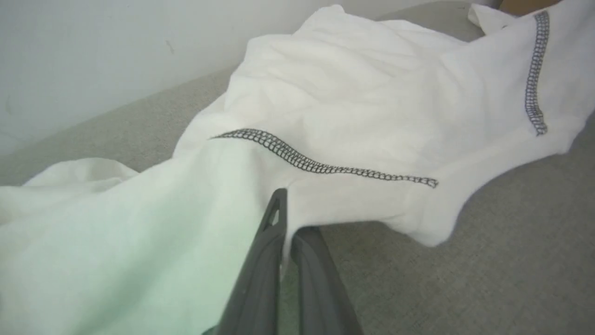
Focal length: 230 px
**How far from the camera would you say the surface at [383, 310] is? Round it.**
4 inches

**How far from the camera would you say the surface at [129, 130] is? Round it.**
9 inches

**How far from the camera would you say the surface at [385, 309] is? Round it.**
4 inches

